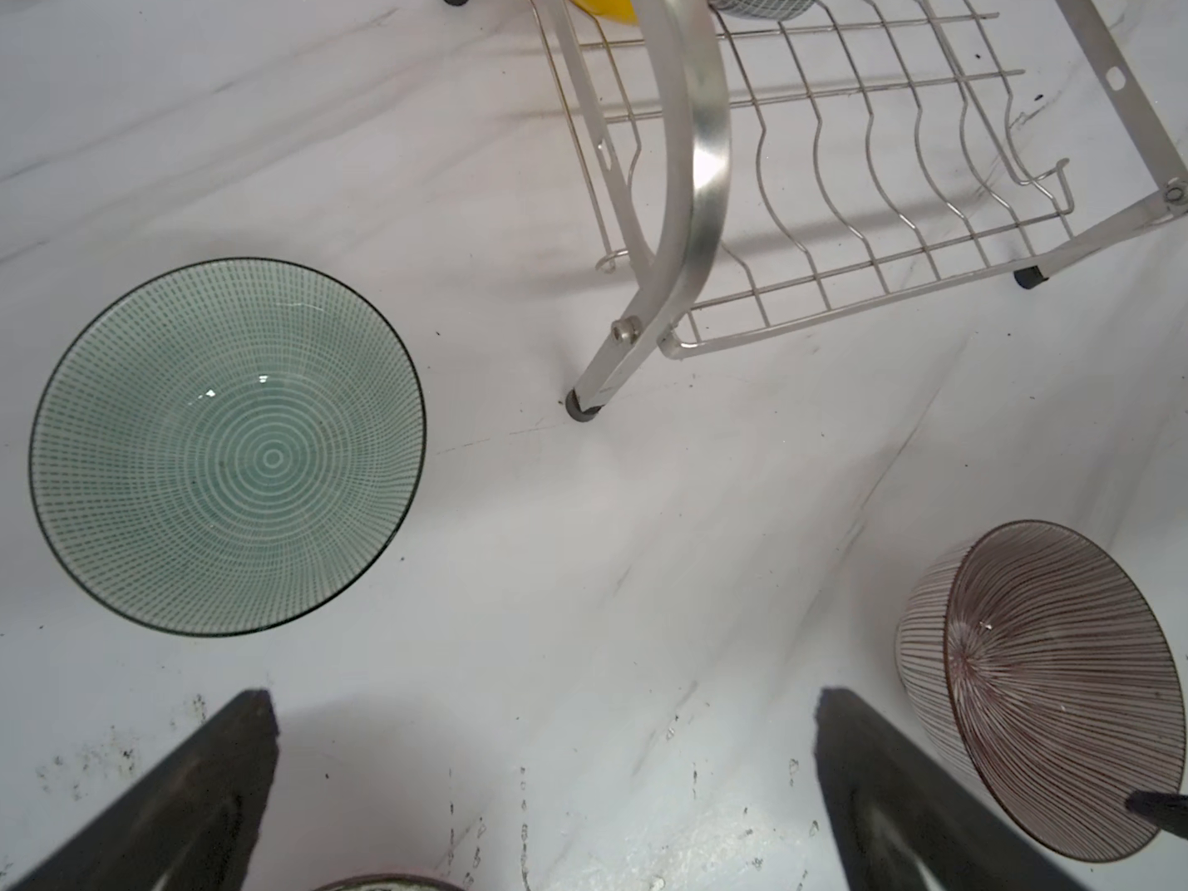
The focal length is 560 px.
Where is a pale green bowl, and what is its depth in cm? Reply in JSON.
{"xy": [228, 448], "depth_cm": 21.5}
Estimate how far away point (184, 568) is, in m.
0.19
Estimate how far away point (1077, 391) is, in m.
0.34
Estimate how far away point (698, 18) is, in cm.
13.2
